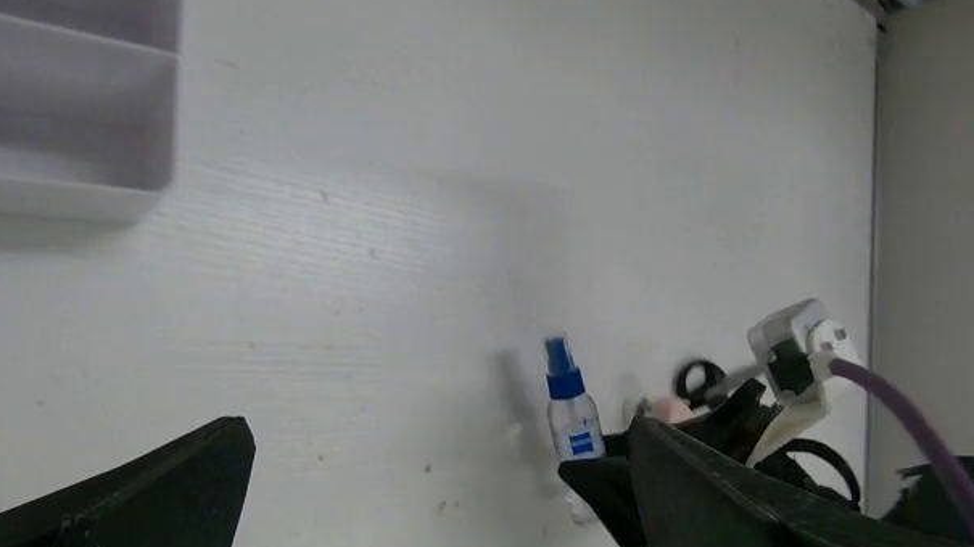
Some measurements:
The white organiser tray located at <60, 53>: nearer than 8 cm to the end effector's fingertips? Answer yes or no.
no
